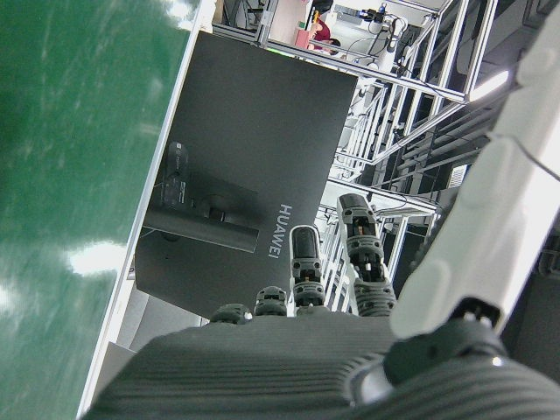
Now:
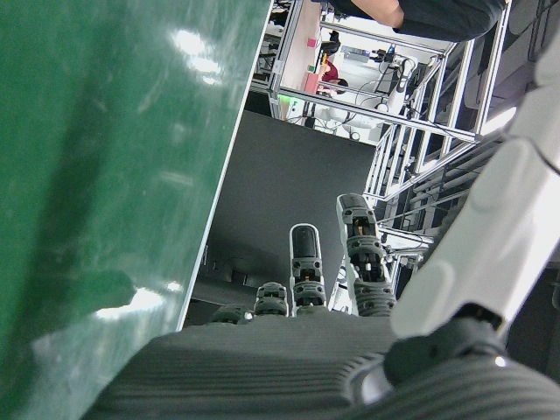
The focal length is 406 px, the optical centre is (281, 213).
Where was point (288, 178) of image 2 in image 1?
[268, 110]
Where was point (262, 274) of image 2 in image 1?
[240, 212]
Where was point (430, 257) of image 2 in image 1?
on the gripper
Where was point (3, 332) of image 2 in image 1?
out of view
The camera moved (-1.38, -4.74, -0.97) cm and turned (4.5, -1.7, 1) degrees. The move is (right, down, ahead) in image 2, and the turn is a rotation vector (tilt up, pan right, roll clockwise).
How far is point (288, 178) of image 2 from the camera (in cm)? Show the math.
In image 1: (268, 110)
Lens distortion: small
With the camera's turn undone = (268, 110) rotated by (-4.5, 1.7, -1) degrees = (279, 144)
Parallax in y = 144 - 178 = -34 px
Pixels from centre = 144 - 213 = -69 px
Depth = (focal length * move down - pixels from centre * move ahead) / parallax = (406 * (-4.74) - (-69) * (-0.97)) / (-34) = (-1924.44 - 66.93) / (-34) = -1991.37 / (-34) = 58.6 cm
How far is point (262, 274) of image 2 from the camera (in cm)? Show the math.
In image 1: (240, 212)
Lens distortion: small
With the camera's turn undone = (240, 212) rotated by (-4.5, 1.7, -1) degrees = (252, 245)
Parallax in y = 245 - 274 = -29 px
Pixels from centre = 245 - 213 = 32 px
Depth = (focal length * move down - pixels from centre * move ahead) / parallax = (406 * (-4.74) - 32 * (-0.97)) / (-29) = (-1924.44 - (-31.04)) / (-29) = -1893.4 / (-29) = 65.3 cm
